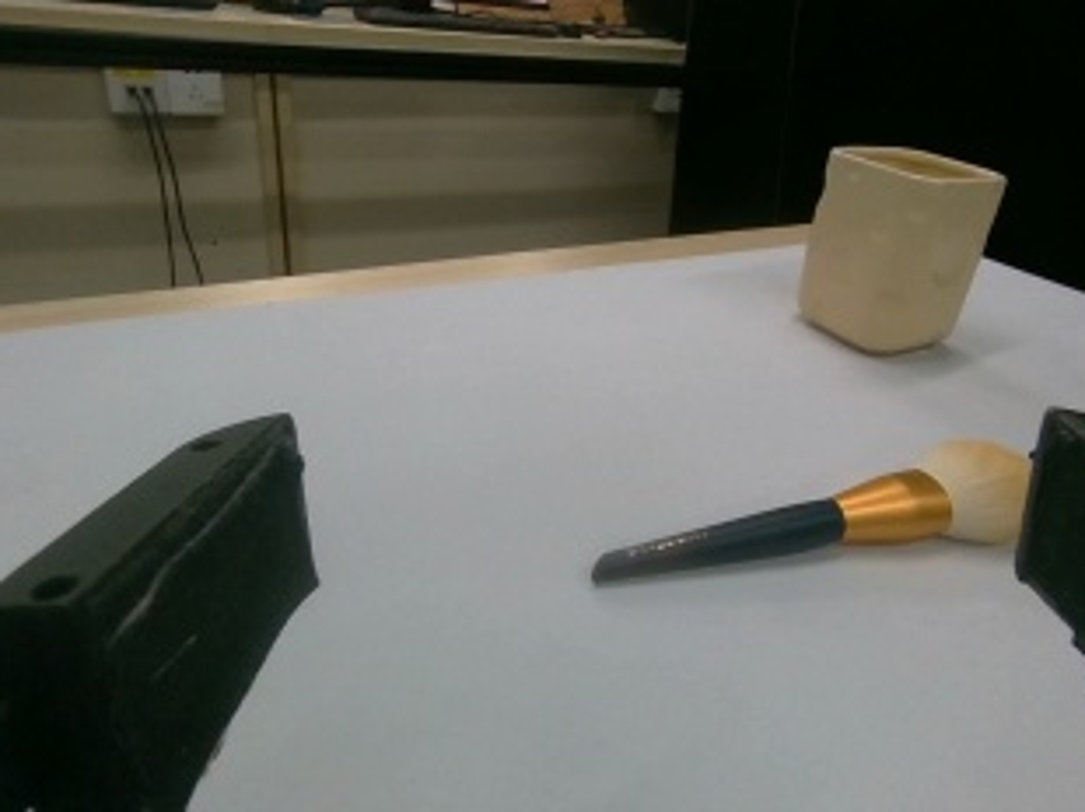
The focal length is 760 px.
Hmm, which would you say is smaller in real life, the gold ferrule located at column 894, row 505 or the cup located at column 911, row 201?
The gold ferrule
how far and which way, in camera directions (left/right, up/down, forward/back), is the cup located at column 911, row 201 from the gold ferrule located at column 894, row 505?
Right: 0.06 m, up: 0.15 m and forward: 0.12 m
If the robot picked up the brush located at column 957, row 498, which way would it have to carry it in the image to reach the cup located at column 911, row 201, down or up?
Up
